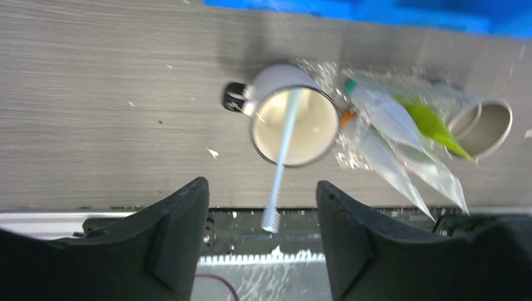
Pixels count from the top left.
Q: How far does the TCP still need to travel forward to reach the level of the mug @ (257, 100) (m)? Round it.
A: 0.12 m
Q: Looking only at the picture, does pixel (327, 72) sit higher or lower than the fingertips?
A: higher
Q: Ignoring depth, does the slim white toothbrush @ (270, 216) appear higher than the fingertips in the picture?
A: no
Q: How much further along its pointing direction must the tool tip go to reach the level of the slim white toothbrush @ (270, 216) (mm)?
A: 36 mm
